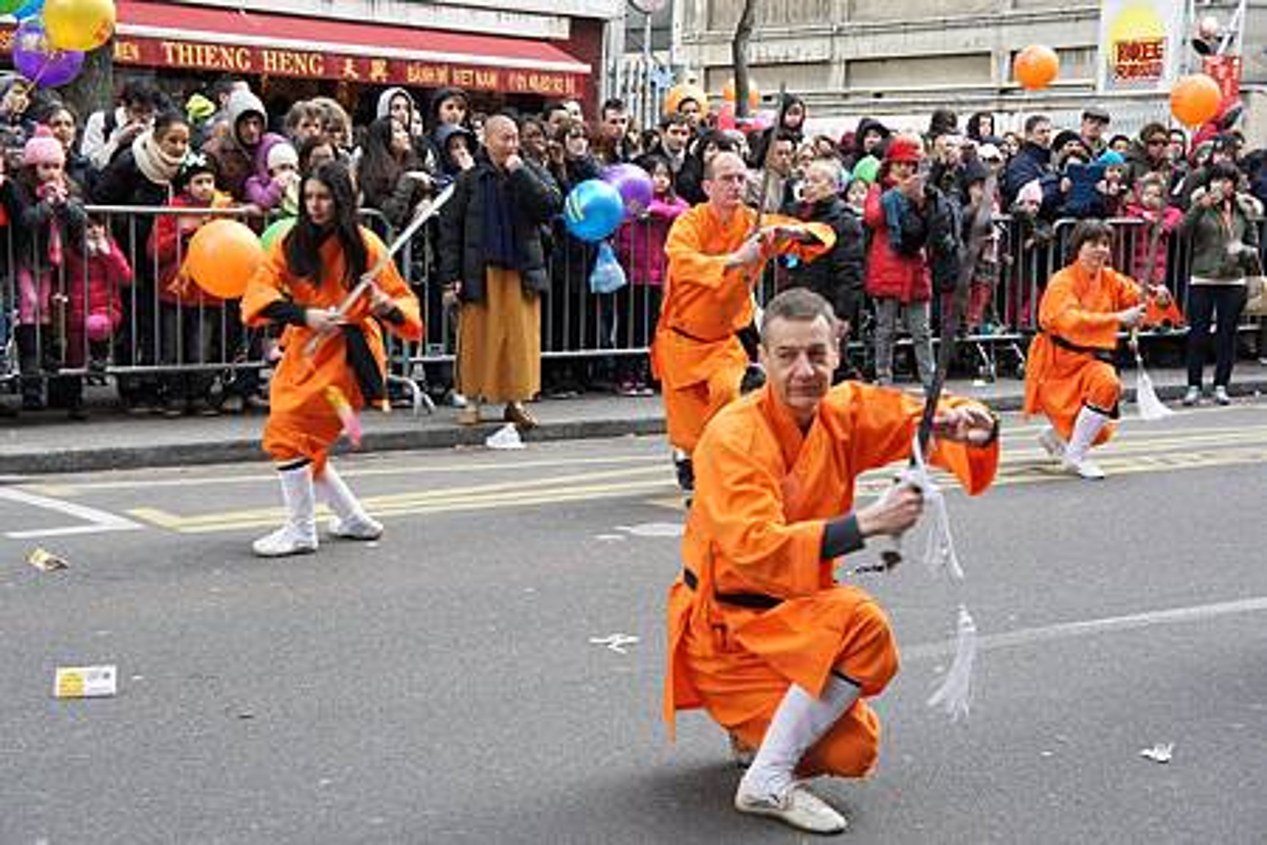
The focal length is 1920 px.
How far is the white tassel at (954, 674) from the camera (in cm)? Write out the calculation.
Edges: (973, 617), (944, 712)
Real size ≈ 24.0 cm
Apparent size = √((973 − 944)² + (712 − 617)²) = 99 px
Distance = focal length × real size / apparent size = 1920 × 24.0 / 99 = 465.5 cm
